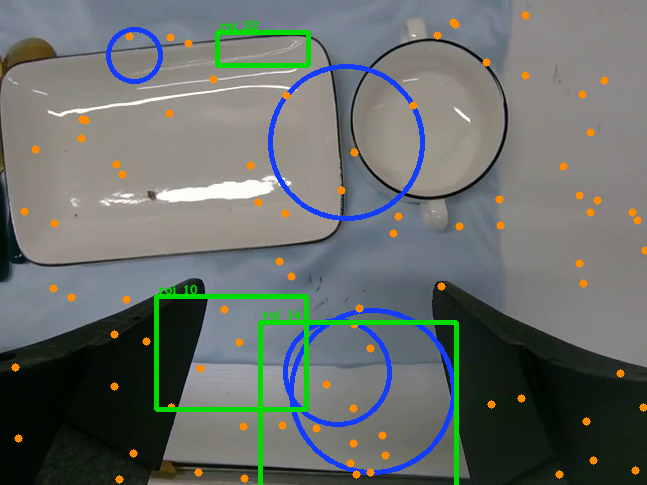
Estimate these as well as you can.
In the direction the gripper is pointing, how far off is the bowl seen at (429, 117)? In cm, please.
18.2

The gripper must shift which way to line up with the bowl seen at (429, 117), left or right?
right

